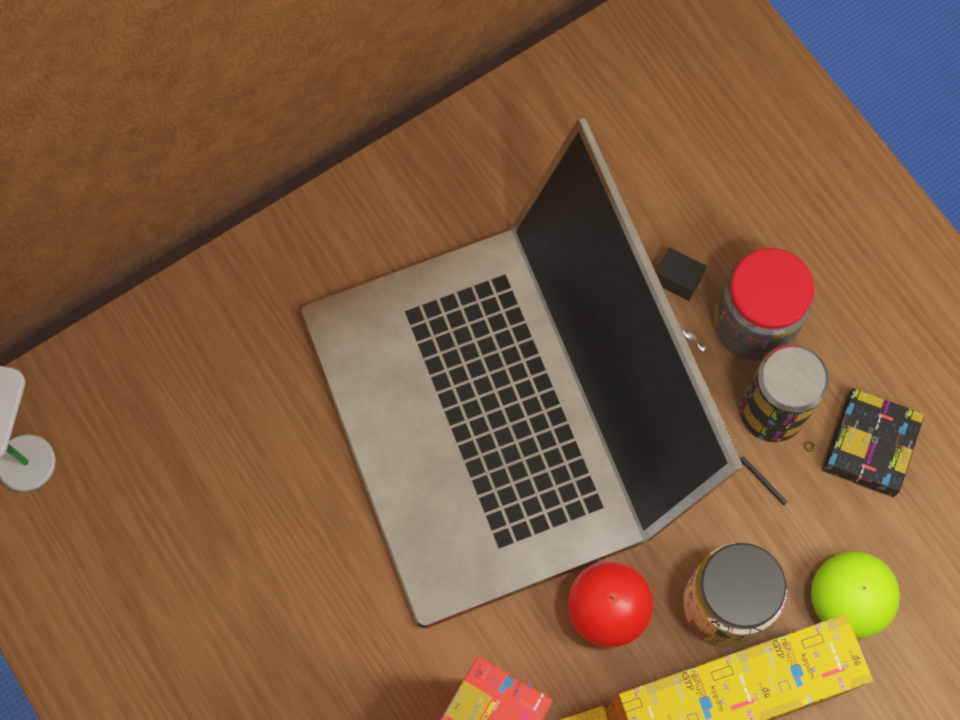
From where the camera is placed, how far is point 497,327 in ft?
5.151

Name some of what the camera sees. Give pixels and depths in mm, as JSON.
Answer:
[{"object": "box", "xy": [756, 680], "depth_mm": 1310}, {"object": "jar", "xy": [735, 594], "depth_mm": 1383}]

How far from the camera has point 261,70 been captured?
1.455 meters

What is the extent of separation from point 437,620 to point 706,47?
0.685 meters

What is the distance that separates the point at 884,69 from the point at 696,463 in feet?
4.899

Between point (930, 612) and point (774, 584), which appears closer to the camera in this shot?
point (774, 584)

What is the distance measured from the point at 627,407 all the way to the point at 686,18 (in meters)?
0.483

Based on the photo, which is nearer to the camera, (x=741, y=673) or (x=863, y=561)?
(x=741, y=673)

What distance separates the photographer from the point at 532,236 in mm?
1559

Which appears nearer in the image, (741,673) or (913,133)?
(741,673)

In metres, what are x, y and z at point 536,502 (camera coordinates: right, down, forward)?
(0.056, 0.140, 1.515)

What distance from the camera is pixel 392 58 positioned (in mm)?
1590

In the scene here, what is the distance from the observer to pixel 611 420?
4.925ft

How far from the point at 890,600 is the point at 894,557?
8.8 cm

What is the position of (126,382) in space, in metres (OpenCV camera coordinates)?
(-0.360, 0.023, 1.570)

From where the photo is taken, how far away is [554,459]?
1.528 meters

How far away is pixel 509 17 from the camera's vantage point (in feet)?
5.479

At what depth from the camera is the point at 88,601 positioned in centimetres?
150.4
